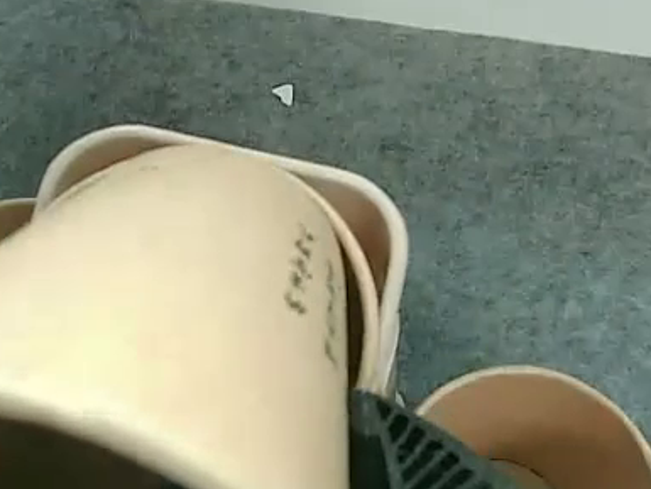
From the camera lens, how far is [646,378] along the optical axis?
28.2 centimetres

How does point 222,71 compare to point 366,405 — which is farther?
point 222,71

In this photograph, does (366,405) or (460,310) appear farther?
(460,310)

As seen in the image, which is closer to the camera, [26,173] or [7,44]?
[26,173]

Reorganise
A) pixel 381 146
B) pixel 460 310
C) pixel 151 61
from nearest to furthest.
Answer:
1. pixel 460 310
2. pixel 381 146
3. pixel 151 61

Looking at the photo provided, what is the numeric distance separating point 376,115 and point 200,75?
0.271ft

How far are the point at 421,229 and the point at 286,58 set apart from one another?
4.13 inches

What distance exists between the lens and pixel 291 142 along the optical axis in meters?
0.336

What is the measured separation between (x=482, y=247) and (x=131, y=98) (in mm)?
170

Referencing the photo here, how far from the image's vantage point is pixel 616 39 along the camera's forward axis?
33.2cm

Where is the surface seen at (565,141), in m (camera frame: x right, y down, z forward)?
(0.104, -0.045, 0.324)

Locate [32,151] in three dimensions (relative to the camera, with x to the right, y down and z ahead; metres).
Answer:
(-0.126, -0.040, 0.346)

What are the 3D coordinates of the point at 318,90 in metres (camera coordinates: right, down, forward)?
(-0.003, -0.069, 0.345)

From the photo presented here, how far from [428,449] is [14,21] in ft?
1.109

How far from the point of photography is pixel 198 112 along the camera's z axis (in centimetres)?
34.6

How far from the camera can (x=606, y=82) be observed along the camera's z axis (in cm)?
33.3

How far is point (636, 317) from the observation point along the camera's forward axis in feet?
0.955

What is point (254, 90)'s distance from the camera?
34.8cm

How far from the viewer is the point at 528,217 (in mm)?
312

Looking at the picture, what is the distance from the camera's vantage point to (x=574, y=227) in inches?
12.15

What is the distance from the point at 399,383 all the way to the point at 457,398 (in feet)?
0.247

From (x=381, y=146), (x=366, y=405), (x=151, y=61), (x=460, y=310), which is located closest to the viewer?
(x=366, y=405)

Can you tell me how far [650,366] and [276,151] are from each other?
0.177 m
